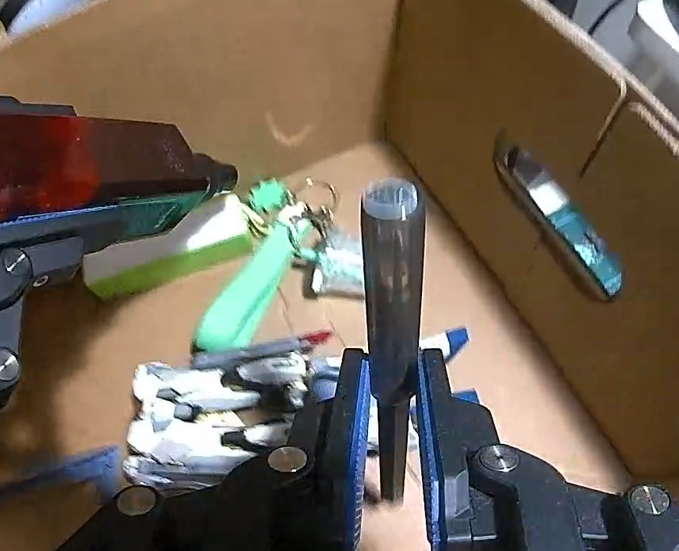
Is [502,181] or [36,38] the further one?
[502,181]

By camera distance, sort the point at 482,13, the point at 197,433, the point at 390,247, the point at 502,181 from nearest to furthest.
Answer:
the point at 390,247 → the point at 482,13 → the point at 197,433 → the point at 502,181

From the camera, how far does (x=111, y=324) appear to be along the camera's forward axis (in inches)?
10.03

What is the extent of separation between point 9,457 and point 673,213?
1.097ft

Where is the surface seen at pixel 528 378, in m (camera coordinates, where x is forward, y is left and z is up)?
(0.239, -0.098, -0.055)

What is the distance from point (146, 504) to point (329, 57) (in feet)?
0.724

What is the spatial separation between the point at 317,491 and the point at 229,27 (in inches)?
7.31

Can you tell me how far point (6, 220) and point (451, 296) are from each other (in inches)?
8.50

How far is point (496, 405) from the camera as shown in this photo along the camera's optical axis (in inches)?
9.21

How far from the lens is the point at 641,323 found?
0.165m

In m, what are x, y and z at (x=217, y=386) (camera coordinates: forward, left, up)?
(0.206, 0.054, -0.049)

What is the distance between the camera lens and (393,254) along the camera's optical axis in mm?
93

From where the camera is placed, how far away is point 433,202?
289 mm

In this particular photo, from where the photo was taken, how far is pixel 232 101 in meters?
0.227

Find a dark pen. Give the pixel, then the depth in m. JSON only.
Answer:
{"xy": [390, 254], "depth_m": 0.093}

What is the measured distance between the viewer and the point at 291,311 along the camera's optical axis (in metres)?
0.259

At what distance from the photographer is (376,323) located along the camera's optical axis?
107 mm
